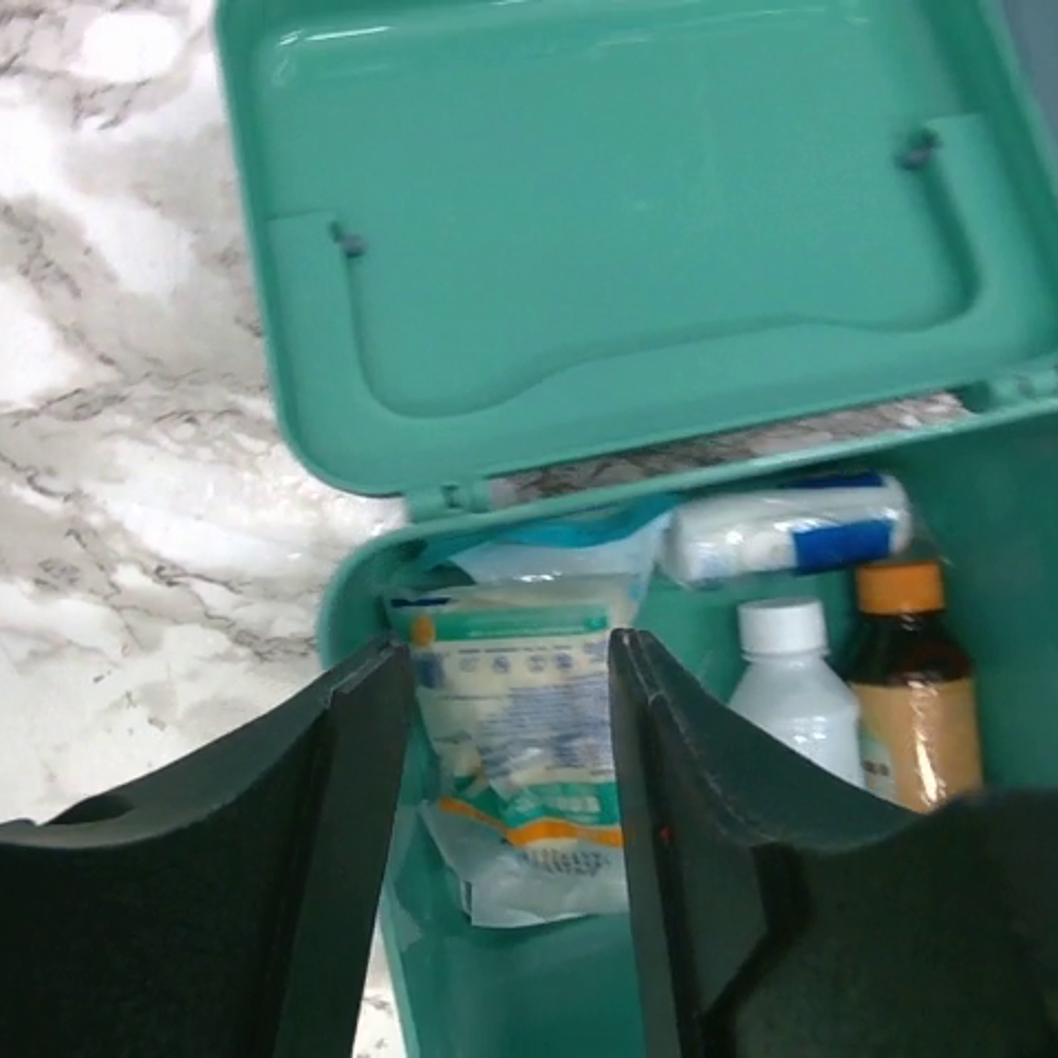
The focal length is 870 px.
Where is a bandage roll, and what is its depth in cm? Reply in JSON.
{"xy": [785, 532], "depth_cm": 30.1}
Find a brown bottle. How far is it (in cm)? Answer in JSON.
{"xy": [915, 695], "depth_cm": 29.4}
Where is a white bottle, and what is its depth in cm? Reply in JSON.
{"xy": [796, 686], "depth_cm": 29.4}
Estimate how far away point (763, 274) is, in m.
0.246
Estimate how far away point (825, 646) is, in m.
0.300
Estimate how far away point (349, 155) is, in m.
0.239
